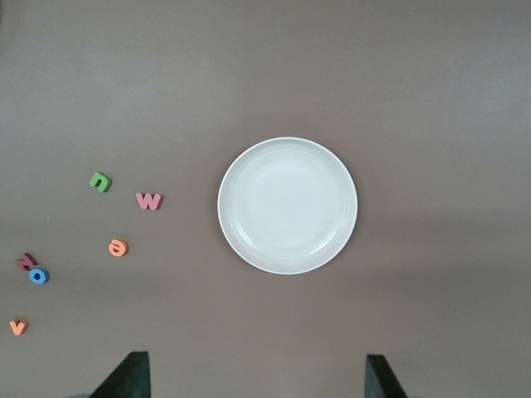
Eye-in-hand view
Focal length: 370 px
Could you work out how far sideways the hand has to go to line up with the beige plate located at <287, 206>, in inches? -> 0.7 in right.
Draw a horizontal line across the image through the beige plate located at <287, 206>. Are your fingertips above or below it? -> Below.
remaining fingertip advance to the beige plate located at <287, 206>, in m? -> 0.387 m.
